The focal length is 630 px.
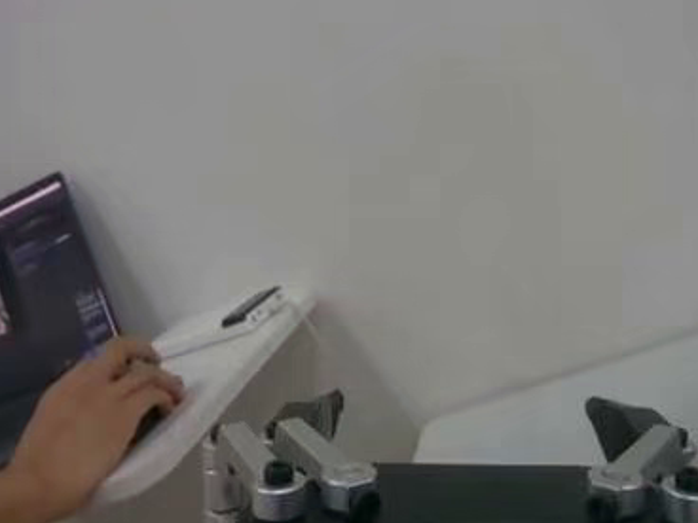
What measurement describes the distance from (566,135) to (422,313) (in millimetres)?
261

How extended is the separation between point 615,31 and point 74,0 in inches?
22.87

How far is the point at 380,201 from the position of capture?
0.701 m

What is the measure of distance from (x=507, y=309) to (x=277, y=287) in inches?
10.61

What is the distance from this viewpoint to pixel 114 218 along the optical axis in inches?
31.76

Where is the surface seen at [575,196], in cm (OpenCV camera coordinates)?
(24.2, -7.0, 63.7)

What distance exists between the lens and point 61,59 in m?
0.757

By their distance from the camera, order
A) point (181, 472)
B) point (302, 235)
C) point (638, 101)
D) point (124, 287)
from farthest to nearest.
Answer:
point (181, 472) > point (124, 287) > point (302, 235) > point (638, 101)

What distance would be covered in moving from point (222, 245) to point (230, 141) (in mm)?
126

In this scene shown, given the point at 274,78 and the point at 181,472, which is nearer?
the point at 274,78

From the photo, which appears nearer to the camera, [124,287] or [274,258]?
[274,258]

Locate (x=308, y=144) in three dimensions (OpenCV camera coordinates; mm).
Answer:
(-42, -129, 705)

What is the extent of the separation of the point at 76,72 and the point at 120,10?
0.306 ft

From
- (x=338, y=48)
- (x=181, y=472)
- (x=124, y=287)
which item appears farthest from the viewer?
(x=181, y=472)

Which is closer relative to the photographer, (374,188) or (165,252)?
(374,188)

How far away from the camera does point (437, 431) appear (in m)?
0.725

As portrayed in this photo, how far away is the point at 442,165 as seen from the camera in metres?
0.668

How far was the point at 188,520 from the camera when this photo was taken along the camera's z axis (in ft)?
3.069

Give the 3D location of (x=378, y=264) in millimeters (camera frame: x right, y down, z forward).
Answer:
(36, 3, 727)

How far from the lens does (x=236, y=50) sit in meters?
0.694

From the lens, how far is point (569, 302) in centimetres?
67.5

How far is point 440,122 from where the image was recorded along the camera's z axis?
25.73 inches

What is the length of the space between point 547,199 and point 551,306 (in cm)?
12.3
